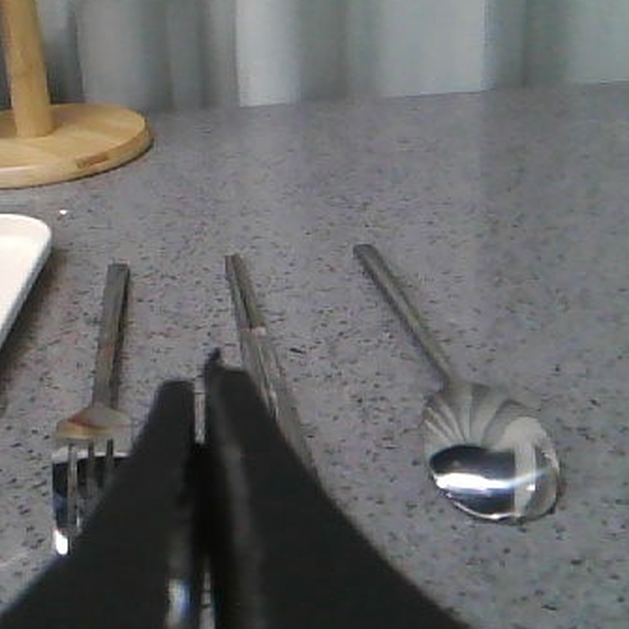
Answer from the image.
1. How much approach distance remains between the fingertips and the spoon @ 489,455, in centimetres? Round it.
13 centimetres
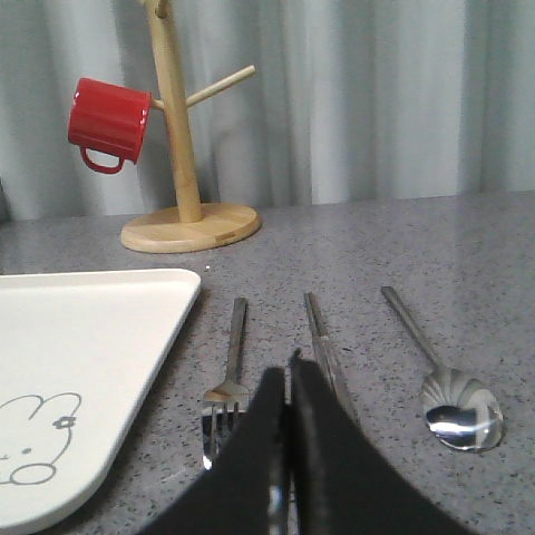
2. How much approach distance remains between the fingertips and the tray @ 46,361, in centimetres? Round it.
21 centimetres
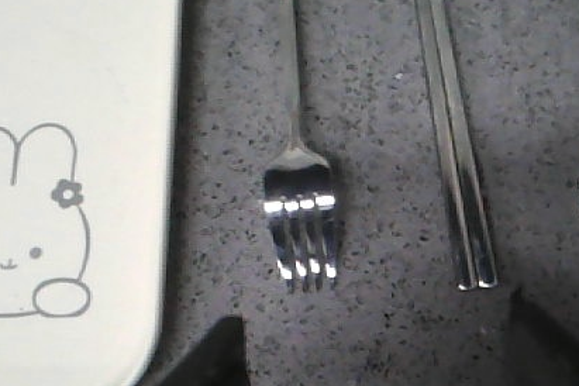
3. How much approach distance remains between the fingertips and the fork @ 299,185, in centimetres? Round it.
12 centimetres
